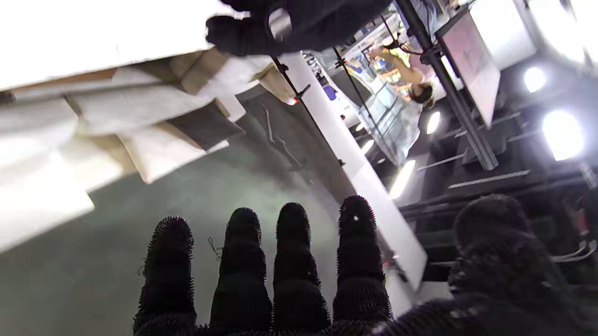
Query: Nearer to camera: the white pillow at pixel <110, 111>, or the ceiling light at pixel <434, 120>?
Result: white pillow
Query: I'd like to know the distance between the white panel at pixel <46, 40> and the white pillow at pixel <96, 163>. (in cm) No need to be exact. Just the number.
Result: 35
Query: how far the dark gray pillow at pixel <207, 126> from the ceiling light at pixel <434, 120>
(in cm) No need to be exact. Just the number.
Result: 460
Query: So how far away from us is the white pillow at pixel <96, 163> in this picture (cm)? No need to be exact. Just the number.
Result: 60
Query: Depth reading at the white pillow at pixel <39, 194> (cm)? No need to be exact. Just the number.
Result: 51
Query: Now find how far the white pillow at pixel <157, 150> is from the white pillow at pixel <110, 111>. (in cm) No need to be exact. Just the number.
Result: 14
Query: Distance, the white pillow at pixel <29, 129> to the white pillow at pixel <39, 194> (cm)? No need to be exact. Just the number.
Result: 14
